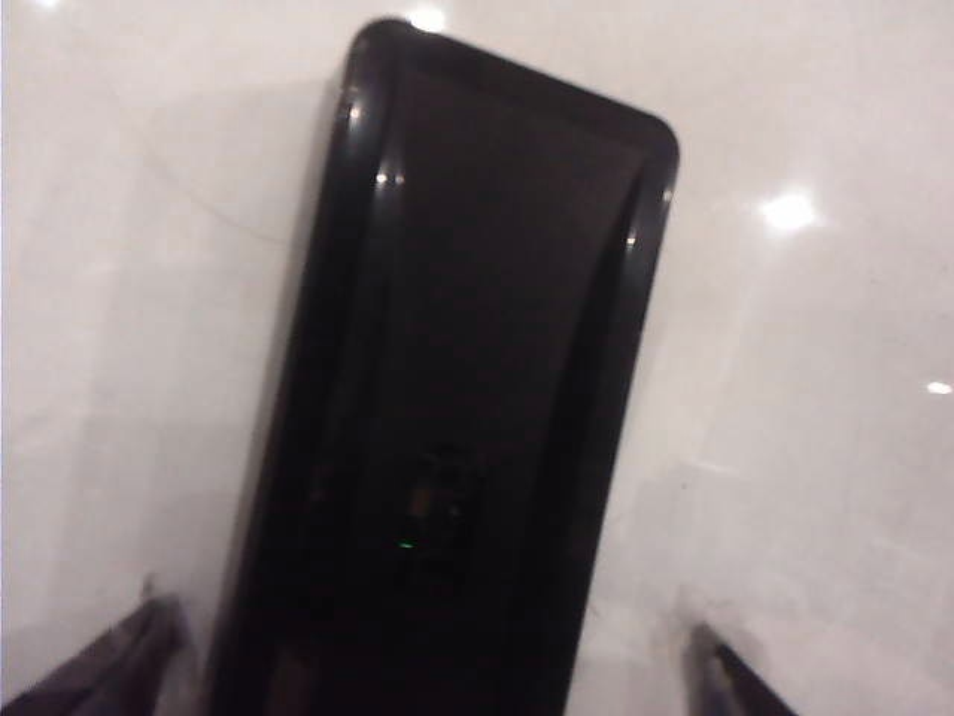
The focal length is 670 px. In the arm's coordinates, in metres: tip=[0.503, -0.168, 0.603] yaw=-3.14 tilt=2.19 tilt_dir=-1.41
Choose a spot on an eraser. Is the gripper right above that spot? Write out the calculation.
Eraser: at (464, 387)
Going straight down, the gripper lands at: (423, 630)
Offset right in the image ≈ -0.002 m
Offset up in the image ≈ 0.004 m
Image right, in the arm's axes = (cos(yaw), sin(yaw)) = (cos(-3.14), sin(-3.14)) = (-1.000, -0.002)
Image up, in the arm's axes = (-sin(yaw), cos(yaw)) = (0.002, -1.000)
Move = offset right · image right + offset up · image up = -0.002 · (-1.000, -0.002) + 0.004 · (0.002, -1.000) = (0.002, -0.004) m
Goal = tip + move = (0.503, -0.168) + (0.002, -0.004) = (0.505, -0.172) m
Distance to move = √(0.002² + (-0.004)²) = 0.004 m
Lined up (within 0.02 m)? 0.004 < 0.02, so yes
